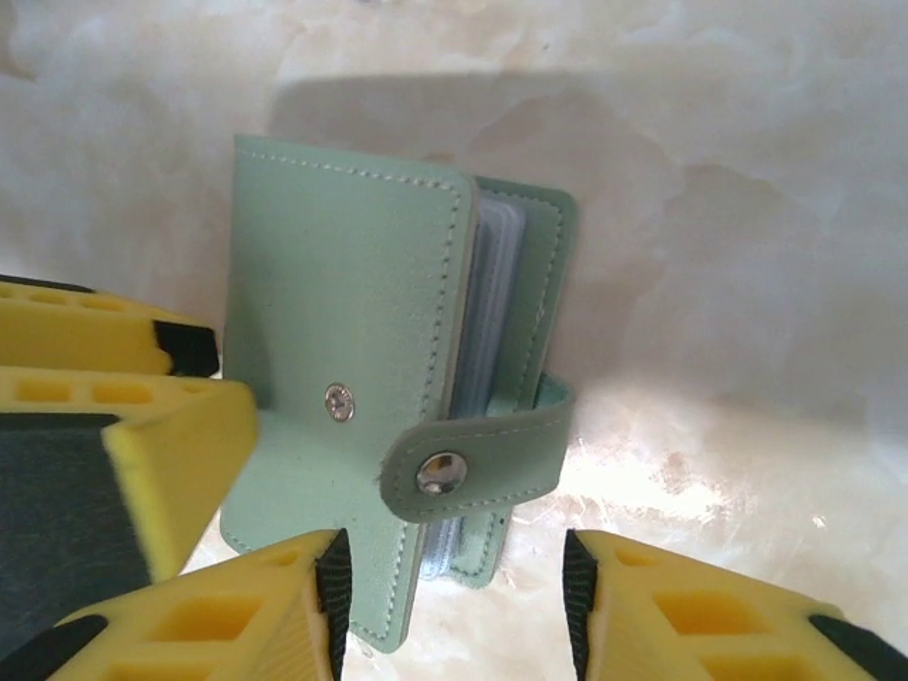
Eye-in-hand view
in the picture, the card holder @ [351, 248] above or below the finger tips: above
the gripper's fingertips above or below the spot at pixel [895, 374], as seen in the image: below
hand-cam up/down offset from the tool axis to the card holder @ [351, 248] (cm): 4 up
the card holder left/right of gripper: left
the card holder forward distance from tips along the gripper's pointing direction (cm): 4
